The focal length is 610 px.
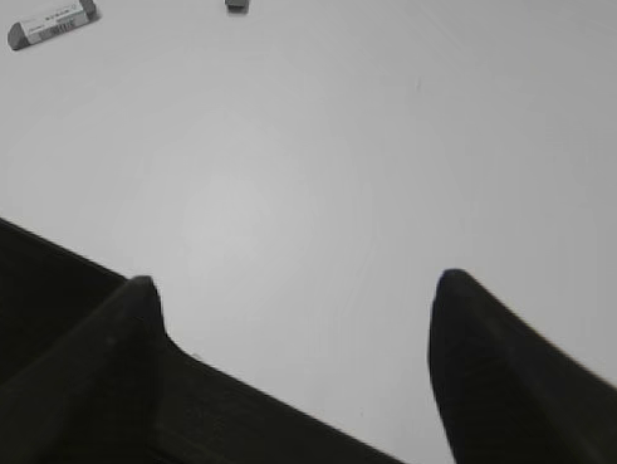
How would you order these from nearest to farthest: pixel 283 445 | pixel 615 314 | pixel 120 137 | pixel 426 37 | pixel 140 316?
pixel 140 316 < pixel 615 314 < pixel 120 137 < pixel 426 37 < pixel 283 445

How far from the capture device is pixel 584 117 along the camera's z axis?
42.6 centimetres

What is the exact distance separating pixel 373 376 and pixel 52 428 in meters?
0.298

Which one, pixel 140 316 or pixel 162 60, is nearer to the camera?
pixel 140 316

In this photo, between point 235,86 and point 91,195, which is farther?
point 235,86

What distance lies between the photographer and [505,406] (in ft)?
0.287

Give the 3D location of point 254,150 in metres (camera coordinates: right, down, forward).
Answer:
(-0.036, -0.055, 0.409)

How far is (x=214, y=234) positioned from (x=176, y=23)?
171mm

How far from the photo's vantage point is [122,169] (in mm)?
401

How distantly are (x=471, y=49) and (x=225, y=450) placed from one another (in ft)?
2.550

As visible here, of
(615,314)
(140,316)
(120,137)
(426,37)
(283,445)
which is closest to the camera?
(140,316)

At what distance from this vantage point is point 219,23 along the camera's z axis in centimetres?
44.8

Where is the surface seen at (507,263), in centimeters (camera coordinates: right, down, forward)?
(12.2, 1.9, 38.4)

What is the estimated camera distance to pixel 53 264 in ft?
3.660

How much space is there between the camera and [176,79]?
1.404ft

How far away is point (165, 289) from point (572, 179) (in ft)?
0.888

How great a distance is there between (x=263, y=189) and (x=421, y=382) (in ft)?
0.499

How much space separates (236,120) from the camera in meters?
0.417

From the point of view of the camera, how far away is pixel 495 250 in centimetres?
38.7

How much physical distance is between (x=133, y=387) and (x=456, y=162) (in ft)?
1.116

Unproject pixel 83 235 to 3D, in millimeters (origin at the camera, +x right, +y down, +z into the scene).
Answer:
(-139, 2, 384)

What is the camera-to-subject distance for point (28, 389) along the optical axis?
81 millimetres

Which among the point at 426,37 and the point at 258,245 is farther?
the point at 426,37
